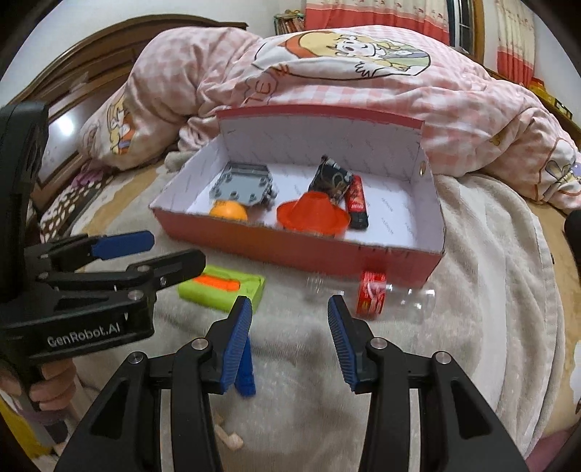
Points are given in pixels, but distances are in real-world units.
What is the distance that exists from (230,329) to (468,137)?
0.322 m

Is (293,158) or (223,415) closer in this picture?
(223,415)

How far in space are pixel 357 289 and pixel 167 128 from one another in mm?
474

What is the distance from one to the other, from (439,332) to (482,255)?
0.364ft

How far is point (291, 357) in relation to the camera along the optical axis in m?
0.143

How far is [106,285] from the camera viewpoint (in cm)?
7.7

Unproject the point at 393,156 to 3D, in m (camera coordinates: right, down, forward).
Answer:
(0.127, -0.109, 0.242)

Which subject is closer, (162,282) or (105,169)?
(162,282)

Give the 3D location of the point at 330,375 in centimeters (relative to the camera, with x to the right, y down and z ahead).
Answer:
(2.7, 9.2, 13.4)

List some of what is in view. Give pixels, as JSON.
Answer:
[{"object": "clear bottle", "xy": [370, 296]}]

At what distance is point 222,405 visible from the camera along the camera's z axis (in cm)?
12.6

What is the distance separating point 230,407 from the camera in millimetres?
125

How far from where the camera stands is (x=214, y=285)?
17.4 cm

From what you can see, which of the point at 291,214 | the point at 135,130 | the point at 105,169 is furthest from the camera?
the point at 105,169

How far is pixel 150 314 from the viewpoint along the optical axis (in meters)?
0.075

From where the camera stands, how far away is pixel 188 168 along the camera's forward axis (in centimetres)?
25.1

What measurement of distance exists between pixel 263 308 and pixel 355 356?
11.2cm

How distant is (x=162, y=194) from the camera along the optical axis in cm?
21.9
